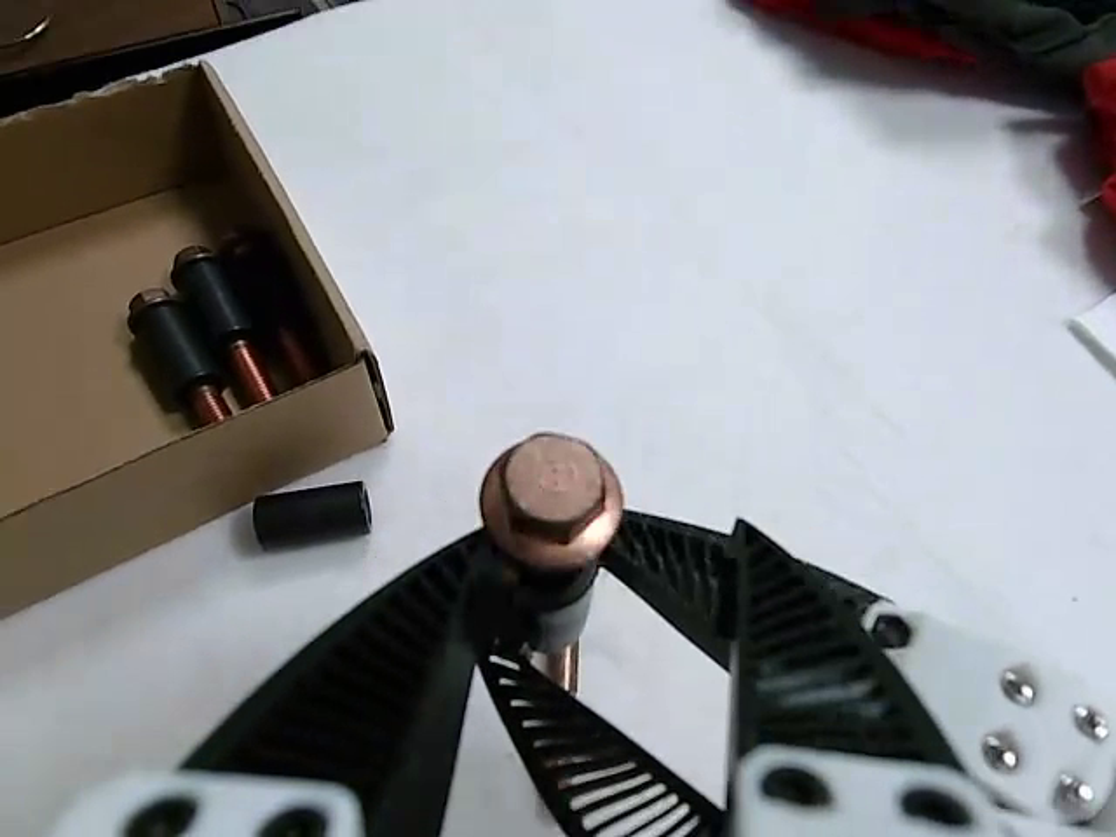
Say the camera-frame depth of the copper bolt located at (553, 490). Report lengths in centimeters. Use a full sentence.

The range from the camera to the copper bolt located at (553, 490) is 11.3 cm.

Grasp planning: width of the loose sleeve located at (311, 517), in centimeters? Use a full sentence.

Width-wise, the loose sleeve located at (311, 517) comes in at 1.9 cm.

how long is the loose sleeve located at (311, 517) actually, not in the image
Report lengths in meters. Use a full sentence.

The estimated length of the loose sleeve located at (311, 517) is 0.038 m.

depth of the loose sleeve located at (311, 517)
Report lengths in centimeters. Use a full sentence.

In this image, the depth of the loose sleeve located at (311, 517) is roughly 26.1 cm.

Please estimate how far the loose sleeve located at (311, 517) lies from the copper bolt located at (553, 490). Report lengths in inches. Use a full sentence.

The straight-line distance between the loose sleeve located at (311, 517) and the copper bolt located at (553, 490) is 6.7 in.

